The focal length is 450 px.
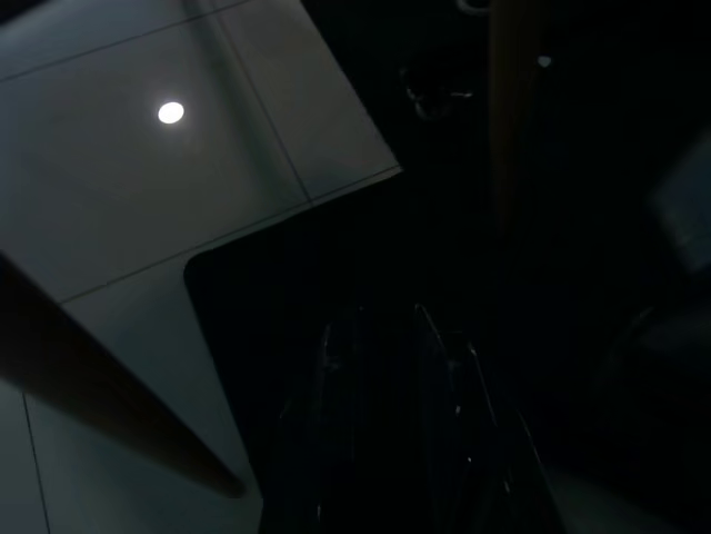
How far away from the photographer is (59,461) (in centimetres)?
72.3

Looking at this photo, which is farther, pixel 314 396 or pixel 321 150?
pixel 321 150

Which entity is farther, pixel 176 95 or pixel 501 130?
pixel 176 95

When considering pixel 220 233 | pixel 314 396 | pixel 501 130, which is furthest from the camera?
pixel 220 233

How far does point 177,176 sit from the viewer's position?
3.064 ft

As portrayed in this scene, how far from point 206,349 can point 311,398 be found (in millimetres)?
775

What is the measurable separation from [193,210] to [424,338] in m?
0.892

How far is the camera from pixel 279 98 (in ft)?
3.326

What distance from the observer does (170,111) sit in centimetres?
99.2

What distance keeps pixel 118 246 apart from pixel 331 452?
3.066ft

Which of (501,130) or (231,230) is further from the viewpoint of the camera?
(231,230)

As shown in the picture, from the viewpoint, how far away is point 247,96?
1.016m

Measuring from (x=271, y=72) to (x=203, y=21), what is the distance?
251mm

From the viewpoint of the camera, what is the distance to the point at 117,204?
907 mm

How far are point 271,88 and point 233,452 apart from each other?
771mm

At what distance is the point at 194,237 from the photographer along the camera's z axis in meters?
0.880

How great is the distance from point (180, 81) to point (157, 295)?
0.521 meters

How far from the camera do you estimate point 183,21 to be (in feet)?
3.610

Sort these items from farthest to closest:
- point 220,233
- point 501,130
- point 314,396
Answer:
1. point 220,233
2. point 501,130
3. point 314,396

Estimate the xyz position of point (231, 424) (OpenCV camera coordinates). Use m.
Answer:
(-0.208, 0.257, 0.738)

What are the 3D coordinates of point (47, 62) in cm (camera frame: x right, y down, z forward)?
(-72.5, -48.0, 103.9)

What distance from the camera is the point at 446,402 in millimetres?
75

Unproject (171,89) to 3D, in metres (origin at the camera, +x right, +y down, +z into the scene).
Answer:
(-0.426, -0.409, 1.021)
